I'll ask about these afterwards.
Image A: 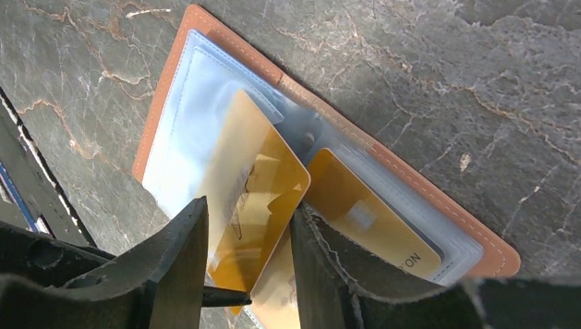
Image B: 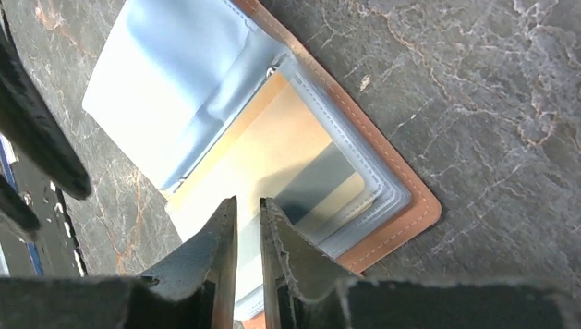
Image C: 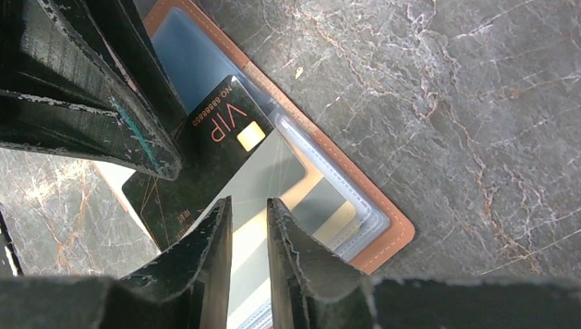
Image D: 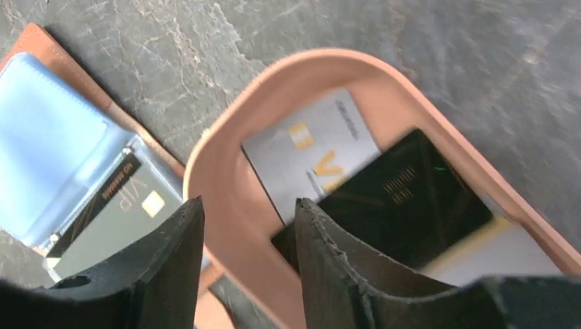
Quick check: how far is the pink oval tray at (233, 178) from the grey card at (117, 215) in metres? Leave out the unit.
0.062

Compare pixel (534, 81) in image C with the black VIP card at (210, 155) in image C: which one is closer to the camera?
pixel (534, 81) in image C

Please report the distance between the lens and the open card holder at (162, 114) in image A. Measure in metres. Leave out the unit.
0.197

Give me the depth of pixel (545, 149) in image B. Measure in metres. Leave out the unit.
0.120

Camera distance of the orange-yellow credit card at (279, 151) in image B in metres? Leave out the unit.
0.151

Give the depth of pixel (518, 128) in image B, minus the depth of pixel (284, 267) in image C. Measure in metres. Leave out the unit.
0.037

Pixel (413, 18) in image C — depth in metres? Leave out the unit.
0.157

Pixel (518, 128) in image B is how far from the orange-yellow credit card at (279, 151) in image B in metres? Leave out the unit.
0.076

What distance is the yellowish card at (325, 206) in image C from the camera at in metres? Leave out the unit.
0.167

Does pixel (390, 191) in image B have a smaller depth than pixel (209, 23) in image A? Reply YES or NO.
YES.

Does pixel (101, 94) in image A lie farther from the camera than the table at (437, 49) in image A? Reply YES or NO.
YES.

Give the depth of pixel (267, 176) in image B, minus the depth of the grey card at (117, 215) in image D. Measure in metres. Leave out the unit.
-0.038

